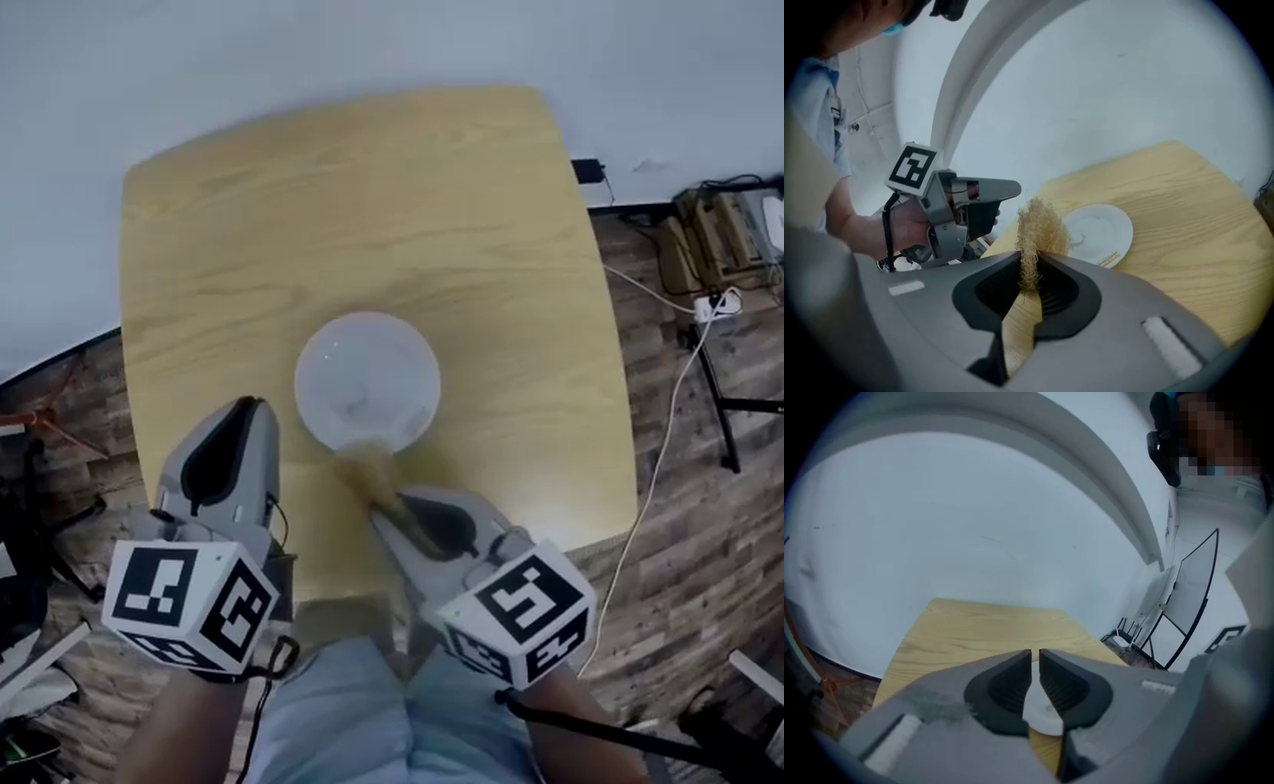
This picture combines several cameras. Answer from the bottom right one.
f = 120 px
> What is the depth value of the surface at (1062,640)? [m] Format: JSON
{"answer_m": 0.333}
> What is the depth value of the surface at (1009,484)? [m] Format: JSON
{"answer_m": 0.302}
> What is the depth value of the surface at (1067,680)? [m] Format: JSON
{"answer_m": 0.063}
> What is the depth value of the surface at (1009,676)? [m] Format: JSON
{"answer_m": 0.066}
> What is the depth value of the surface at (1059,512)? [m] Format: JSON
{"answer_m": 0.410}
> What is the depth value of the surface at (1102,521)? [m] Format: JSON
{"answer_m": 0.514}
